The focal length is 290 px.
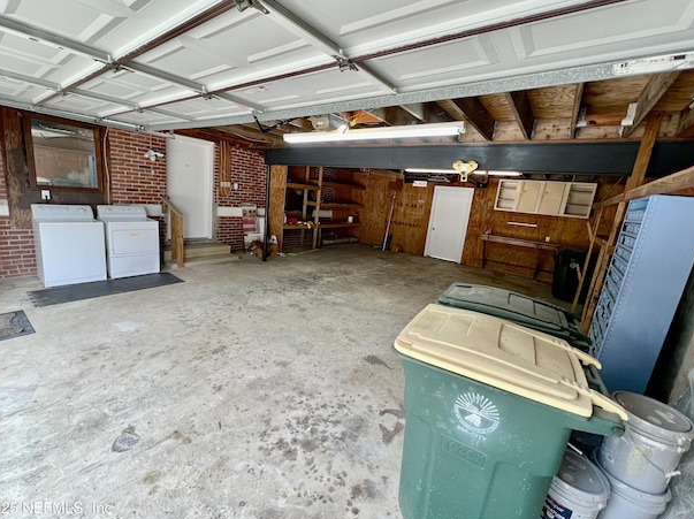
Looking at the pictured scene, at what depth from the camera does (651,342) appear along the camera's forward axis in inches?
72.9

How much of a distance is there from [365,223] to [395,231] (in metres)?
1.13

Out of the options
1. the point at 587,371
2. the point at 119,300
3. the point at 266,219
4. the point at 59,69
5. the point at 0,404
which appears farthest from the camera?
the point at 266,219

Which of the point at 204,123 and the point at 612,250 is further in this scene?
the point at 204,123

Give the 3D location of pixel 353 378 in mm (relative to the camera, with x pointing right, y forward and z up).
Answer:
(55, 2597, -1043)

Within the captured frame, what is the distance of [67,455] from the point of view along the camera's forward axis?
1613mm

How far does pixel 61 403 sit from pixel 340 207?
7.85 metres

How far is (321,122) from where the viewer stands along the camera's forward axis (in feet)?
10.4

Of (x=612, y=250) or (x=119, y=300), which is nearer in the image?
(x=612, y=250)

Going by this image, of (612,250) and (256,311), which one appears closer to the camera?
(612,250)

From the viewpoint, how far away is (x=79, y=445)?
1674 mm

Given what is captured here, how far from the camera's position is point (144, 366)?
7.93ft

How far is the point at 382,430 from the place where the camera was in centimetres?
205

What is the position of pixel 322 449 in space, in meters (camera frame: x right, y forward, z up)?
(-0.15, 1.83, -1.18)

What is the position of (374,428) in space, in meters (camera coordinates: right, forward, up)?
(0.19, 2.06, -1.18)

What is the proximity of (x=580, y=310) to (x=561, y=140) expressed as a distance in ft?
11.0

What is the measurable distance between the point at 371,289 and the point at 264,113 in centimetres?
323

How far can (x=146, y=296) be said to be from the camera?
150 inches

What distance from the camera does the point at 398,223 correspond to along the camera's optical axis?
8952 millimetres

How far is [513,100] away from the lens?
7.35 feet

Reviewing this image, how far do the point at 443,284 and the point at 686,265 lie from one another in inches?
160

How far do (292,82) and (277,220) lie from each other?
489cm

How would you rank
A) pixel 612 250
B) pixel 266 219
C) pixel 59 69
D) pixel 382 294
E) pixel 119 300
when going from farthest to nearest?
pixel 266 219 → pixel 382 294 → pixel 119 300 → pixel 612 250 → pixel 59 69
